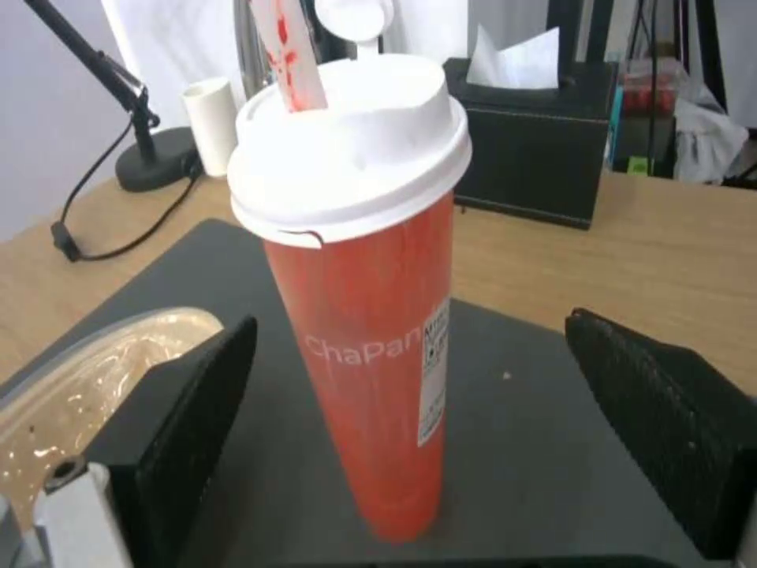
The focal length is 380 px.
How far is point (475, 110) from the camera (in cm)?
40.0
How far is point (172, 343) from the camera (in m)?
0.27
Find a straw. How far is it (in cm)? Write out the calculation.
Location: (289, 56)
Edges: (269, 59), (311, 47)
Apparent span = √((311 − 269)² + (59 − 47)²) = 44 px
Real span ≈ 1.1 cm
Depth = focal length × real span / apparent span = 380 × 1.1 / 44 = 9.5 cm
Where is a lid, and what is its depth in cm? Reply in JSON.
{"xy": [351, 166], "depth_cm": 10.7}
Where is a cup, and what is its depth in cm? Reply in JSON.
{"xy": [371, 331], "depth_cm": 13.6}
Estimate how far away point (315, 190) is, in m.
0.11
